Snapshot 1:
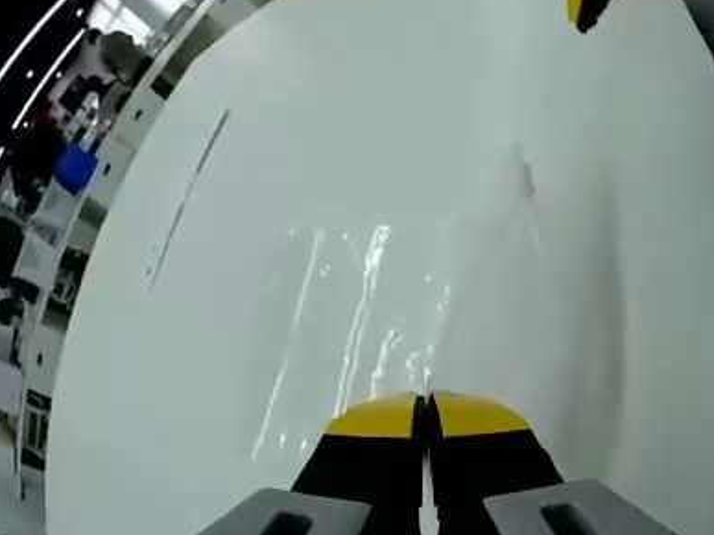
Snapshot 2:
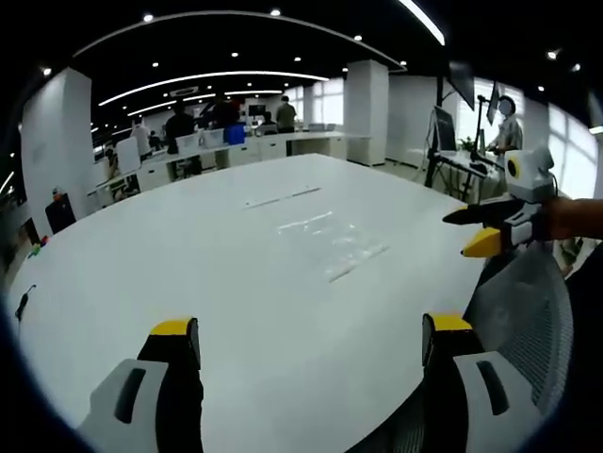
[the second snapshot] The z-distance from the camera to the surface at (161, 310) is 250 millimetres.
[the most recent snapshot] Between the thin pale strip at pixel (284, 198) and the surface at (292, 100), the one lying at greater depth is the surface at (292, 100).
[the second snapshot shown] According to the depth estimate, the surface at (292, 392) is 169 millimetres from the camera.
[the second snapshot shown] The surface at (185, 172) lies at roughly 3353 millimetres from the camera.
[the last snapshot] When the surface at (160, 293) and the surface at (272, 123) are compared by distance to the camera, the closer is the surface at (160, 293).
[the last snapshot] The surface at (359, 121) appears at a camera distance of 4165 millimetres.
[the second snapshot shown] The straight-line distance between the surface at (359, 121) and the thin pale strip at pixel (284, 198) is 4483 millimetres.
